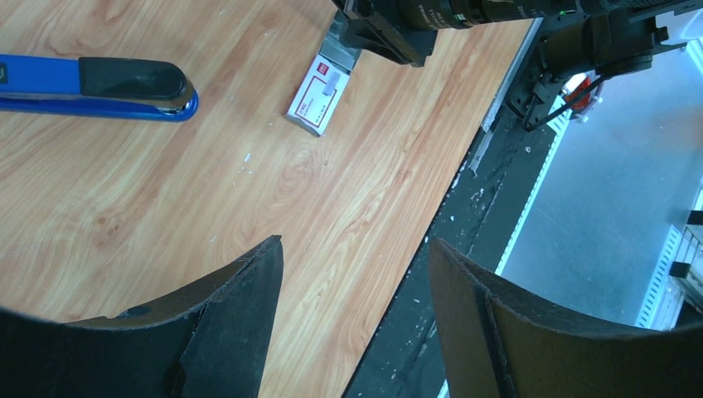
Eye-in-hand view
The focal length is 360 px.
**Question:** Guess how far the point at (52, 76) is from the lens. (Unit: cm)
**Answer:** 22.9 cm.

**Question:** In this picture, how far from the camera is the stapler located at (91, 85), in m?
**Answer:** 0.233 m.

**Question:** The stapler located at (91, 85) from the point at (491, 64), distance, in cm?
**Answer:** 41.7 cm.

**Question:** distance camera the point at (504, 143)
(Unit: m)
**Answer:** 0.460 m.

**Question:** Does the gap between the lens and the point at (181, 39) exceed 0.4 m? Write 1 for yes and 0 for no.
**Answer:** 0

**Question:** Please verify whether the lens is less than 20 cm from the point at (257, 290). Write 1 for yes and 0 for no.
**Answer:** 1

